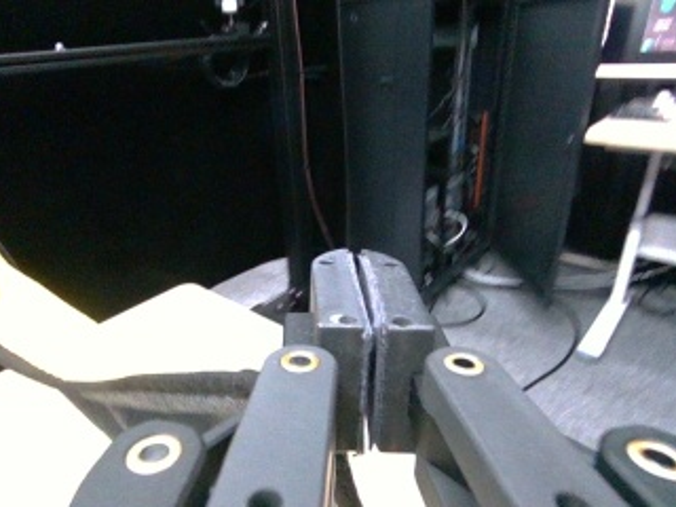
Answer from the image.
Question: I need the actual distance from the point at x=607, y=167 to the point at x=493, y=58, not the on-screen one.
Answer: 0.60 m.

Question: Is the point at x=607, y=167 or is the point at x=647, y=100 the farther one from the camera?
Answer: The point at x=607, y=167.

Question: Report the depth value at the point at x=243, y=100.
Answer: 1.25 m.

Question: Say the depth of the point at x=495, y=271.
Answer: 1.79 m.

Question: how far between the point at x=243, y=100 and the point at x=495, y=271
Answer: 1.13 m.

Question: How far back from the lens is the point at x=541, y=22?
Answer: 1.30 m.

